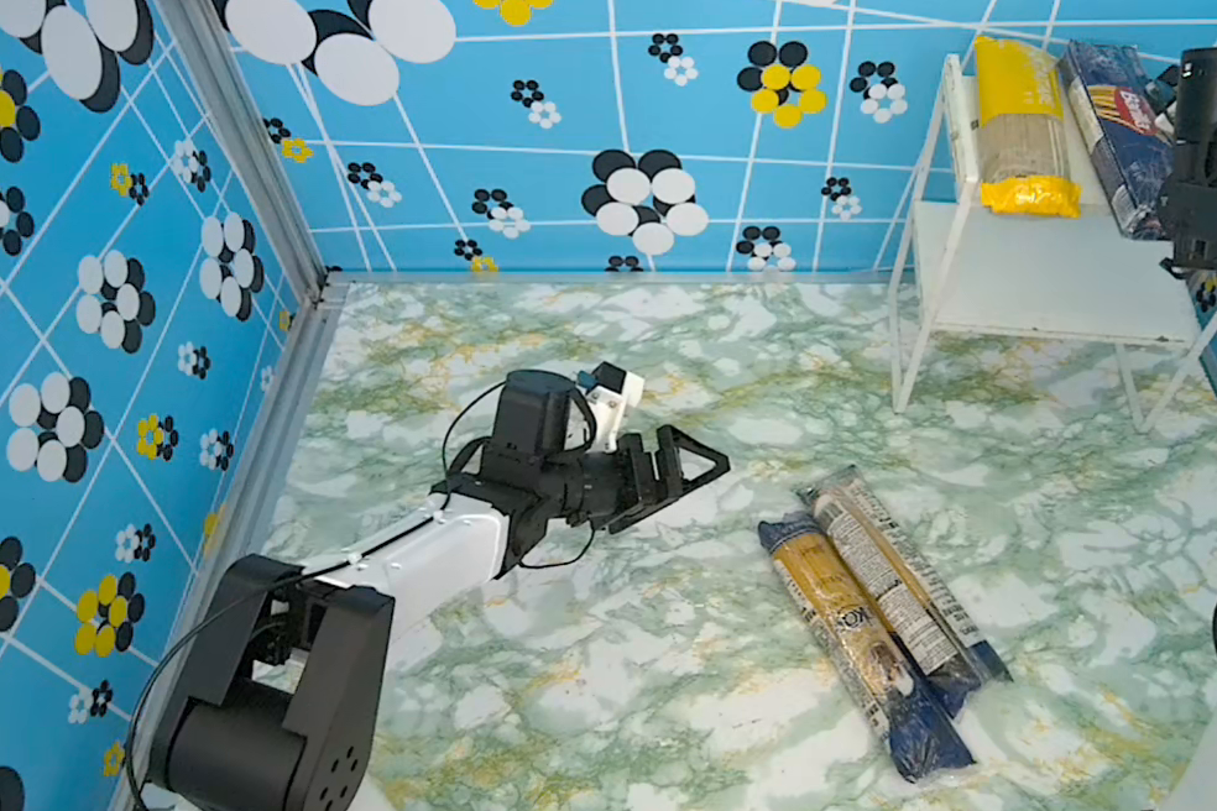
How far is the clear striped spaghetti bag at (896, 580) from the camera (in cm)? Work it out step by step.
Physical size ~ 25.1 cm
Opposite edges: (815, 480), (976, 679)
Size in the image = sqrt((976 - 815)**2 + (679 - 480)**2) = 256 px
Focal length ~ 910 px
Distance = focal length * physical size / size in the image = 910 * 25.1 / 256 = 89.2 cm
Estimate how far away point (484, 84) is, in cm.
105.1
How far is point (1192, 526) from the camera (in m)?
0.988
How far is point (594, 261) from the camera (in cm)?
124.6
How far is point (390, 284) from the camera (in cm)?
122.4
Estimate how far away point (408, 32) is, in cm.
100.1
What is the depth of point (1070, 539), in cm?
98.5
